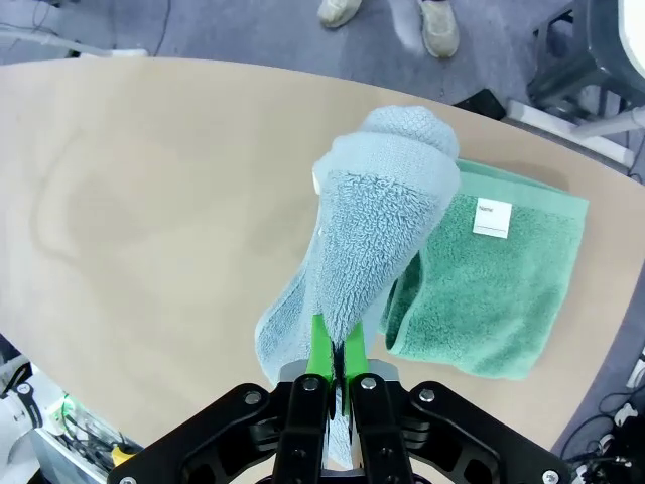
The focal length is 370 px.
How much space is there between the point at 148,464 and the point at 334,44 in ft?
4.372

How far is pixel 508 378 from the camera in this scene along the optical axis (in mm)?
318

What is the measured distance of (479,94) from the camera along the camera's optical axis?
1.044 m

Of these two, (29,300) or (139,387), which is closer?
(139,387)

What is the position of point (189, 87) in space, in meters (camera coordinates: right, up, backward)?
(-0.153, 0.186, -0.369)

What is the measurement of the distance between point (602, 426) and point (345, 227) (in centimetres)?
176.2

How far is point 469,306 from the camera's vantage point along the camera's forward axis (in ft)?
1.023

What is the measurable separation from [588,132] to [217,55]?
1.356 m

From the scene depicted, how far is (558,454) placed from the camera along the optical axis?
47.63 inches

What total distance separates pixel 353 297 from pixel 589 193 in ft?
0.990

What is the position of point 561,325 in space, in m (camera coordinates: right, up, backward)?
(0.247, -0.077, -0.319)

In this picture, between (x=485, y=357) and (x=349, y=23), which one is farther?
(x=349, y=23)

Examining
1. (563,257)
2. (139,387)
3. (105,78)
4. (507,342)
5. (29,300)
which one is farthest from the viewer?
(29,300)

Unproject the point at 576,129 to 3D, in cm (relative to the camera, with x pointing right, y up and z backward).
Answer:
(81.9, 39.3, -93.9)

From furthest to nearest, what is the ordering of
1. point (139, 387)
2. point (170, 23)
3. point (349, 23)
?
point (170, 23) → point (349, 23) → point (139, 387)

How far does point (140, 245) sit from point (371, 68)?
40.27 inches

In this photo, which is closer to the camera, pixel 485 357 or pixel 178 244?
pixel 485 357

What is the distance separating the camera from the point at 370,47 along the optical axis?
3.687 feet

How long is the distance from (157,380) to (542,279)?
499mm

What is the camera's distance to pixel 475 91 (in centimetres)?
106.9

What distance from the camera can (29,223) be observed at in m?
0.488

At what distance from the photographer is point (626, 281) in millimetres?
291

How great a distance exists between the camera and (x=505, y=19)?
3.224ft
